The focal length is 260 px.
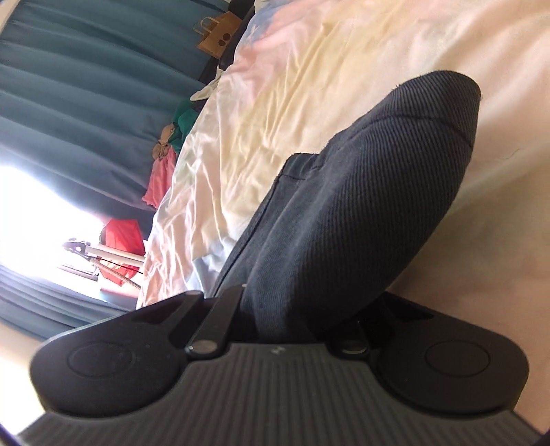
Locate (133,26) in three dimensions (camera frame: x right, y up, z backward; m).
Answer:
(-1.025, 1.309, -1.197)

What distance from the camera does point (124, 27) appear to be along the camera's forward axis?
1165 millimetres

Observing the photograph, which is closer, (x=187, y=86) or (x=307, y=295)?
(x=307, y=295)

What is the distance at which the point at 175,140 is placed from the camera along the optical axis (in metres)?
1.301

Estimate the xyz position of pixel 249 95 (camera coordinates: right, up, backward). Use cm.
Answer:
(-6.0, 23.1, -45.8)

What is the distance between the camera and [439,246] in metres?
0.121

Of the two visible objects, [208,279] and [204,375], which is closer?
[204,375]

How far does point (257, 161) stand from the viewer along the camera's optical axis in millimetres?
365

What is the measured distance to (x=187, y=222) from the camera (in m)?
0.501

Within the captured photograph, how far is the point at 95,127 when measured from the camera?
4.367 feet

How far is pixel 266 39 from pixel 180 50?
137.3 cm

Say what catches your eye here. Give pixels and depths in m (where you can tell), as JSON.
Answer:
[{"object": "wrinkled bed sheet", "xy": [292, 85], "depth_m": 0.346}, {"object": "curtain", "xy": [68, 103]}, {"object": "trouser leg", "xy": [371, 191], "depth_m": 0.061}]

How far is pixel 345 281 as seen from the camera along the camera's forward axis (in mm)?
65

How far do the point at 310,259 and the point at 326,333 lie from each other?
2.2 centimetres

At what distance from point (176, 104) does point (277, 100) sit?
4.966 feet

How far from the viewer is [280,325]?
2.68 inches

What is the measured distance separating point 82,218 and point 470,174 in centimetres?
213.9
